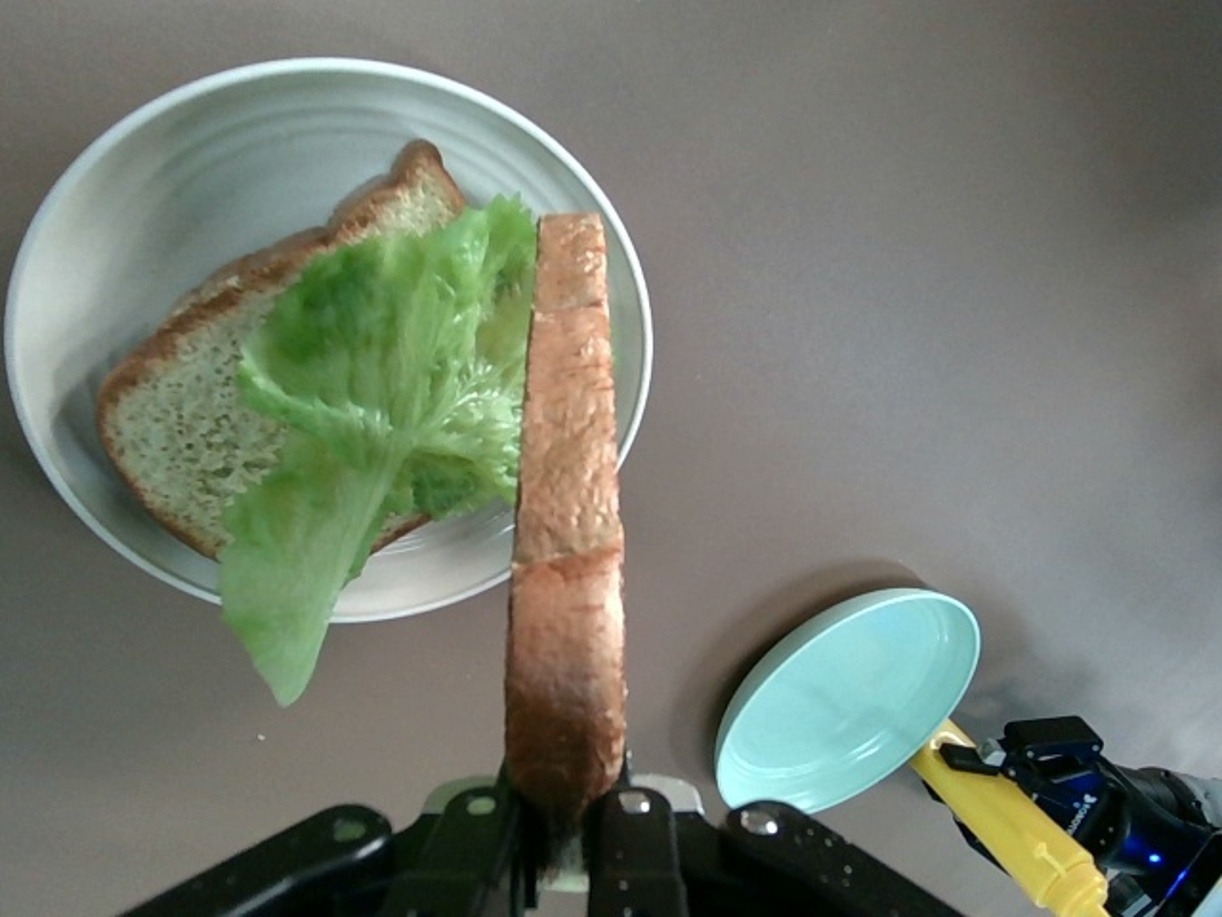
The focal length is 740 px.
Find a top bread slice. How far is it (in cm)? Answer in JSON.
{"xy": [566, 554], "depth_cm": 11.8}
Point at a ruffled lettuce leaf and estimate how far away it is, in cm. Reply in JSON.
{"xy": [375, 413], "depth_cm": 23.1}
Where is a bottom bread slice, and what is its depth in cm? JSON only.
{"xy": [182, 413], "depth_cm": 22.5}
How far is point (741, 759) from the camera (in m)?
0.475
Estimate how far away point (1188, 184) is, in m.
0.376
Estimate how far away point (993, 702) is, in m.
0.598
